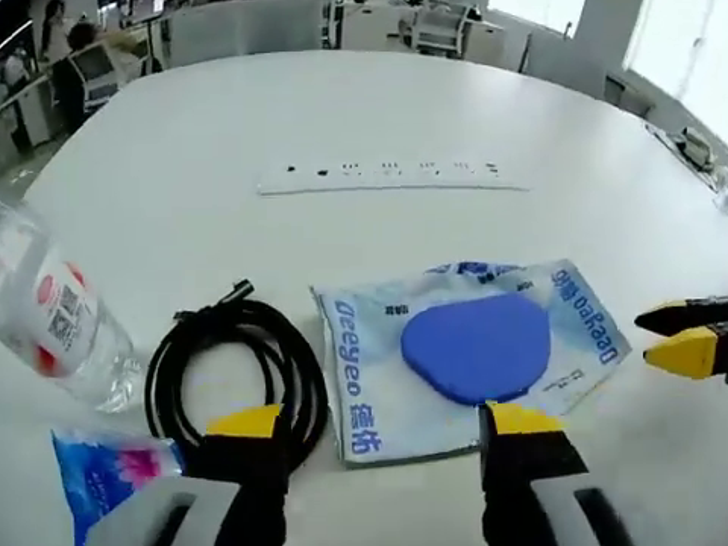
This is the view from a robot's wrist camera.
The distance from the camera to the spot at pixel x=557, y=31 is 2.036m.
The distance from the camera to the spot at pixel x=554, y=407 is 0.164m.
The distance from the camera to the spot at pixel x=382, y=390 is 0.171m.
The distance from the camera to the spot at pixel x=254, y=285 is 0.220m.
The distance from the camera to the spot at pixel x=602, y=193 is 0.357m.
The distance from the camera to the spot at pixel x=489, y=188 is 0.319m.
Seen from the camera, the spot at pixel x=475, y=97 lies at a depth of 0.515m.
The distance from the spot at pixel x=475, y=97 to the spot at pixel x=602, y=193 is 0.301m.
